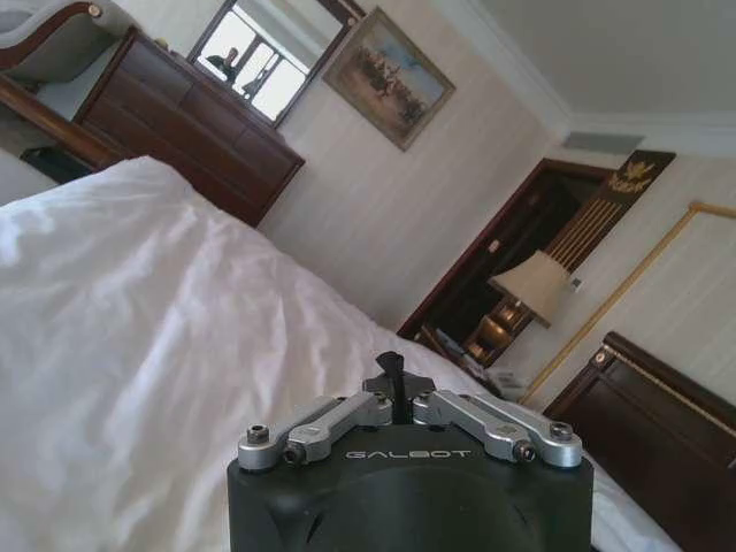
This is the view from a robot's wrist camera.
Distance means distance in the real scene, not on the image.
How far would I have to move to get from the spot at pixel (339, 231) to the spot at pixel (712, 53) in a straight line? 2.44 metres
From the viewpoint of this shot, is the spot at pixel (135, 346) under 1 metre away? Yes
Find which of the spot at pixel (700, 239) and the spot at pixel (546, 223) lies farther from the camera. The spot at pixel (546, 223)
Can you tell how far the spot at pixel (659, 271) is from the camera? 2.27 metres
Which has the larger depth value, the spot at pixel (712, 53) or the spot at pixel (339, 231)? The spot at pixel (339, 231)
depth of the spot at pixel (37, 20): 2.10 metres
